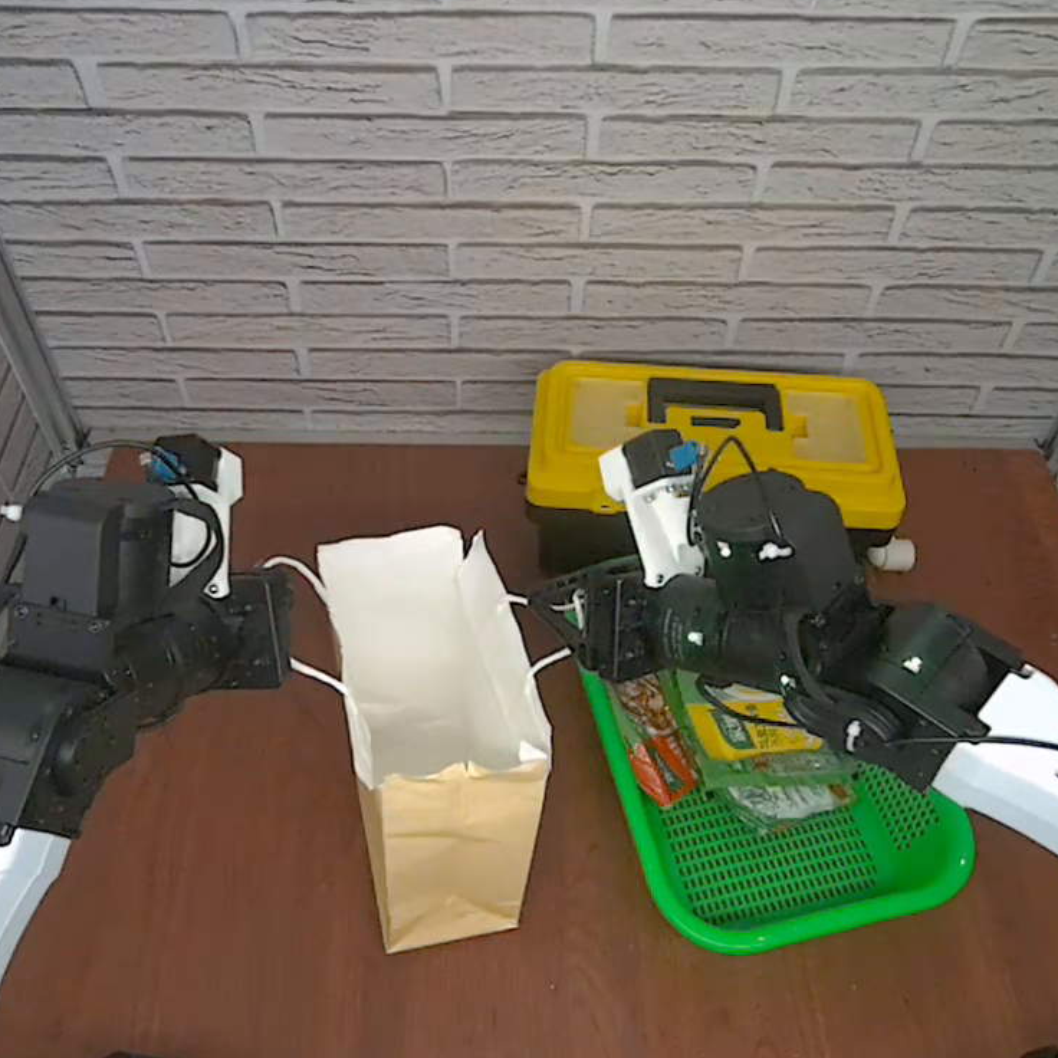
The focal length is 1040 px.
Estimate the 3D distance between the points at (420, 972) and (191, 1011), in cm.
18.3
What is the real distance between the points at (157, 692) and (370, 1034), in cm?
43.7
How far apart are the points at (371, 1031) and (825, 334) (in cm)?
83.9
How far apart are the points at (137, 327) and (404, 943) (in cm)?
71.9
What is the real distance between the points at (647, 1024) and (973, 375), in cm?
80.1
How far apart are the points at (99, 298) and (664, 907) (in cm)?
84.1
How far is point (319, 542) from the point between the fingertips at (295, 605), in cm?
10.6
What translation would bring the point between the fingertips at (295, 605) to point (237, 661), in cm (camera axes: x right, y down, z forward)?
-1.1, 2.5, -10.4
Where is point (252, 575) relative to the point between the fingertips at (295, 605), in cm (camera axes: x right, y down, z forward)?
-0.2, -2.3, -10.8
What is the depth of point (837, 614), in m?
0.53
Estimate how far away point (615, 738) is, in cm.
89.5
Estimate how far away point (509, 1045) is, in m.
0.81
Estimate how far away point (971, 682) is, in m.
0.50
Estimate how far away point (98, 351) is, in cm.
117.2
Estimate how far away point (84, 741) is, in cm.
43.9
